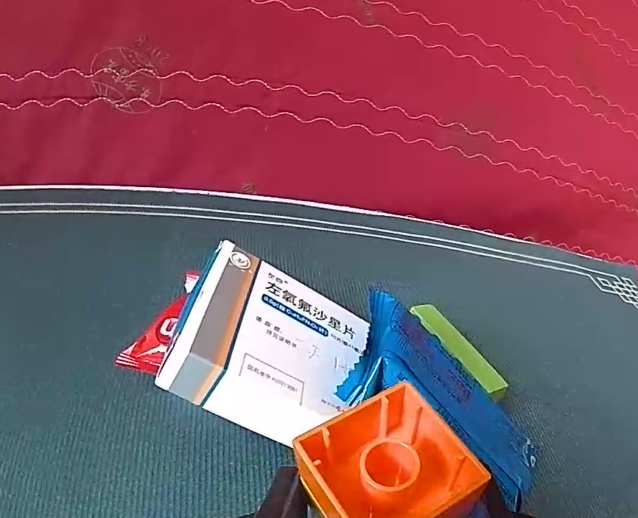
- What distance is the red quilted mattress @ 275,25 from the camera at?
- ~35.4 cm
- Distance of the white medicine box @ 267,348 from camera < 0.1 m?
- no
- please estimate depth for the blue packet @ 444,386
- ~15.1 cm
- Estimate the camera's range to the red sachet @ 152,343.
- ~17.2 cm
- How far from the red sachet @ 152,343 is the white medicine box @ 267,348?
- ~5.5 cm
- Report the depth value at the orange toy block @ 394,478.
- ~8.8 cm
